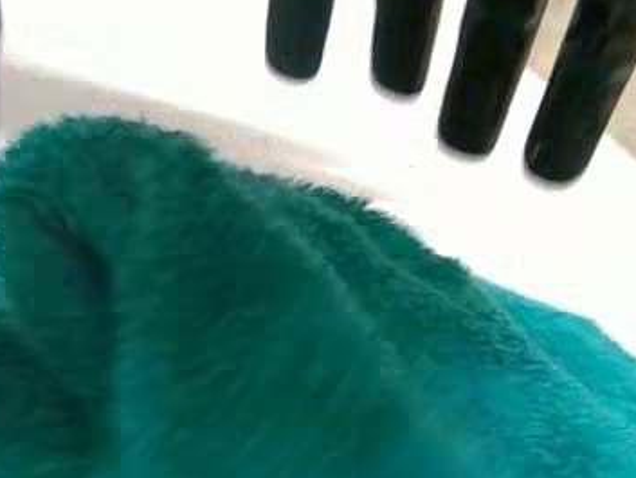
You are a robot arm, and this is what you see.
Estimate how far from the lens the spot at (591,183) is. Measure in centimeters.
In camera coordinates, the spot at (591,183) has a depth of 57.4 cm.
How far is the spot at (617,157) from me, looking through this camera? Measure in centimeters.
In this image, the depth of the spot at (617,157) is roughly 71.0 cm.
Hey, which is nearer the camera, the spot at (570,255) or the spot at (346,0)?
Checking the spot at (570,255) against the spot at (346,0), the one with less depth is the spot at (570,255).
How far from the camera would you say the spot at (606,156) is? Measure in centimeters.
The spot at (606,156) sits 68.5 cm from the camera.
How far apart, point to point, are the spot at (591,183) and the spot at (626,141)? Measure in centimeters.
The straight-line distance between the spot at (591,183) and the spot at (626,141) is 22.1 cm.
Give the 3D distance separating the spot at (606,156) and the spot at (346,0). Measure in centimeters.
The Euclidean distance from the spot at (606,156) to the spot at (346,0) measures 28.4 cm.
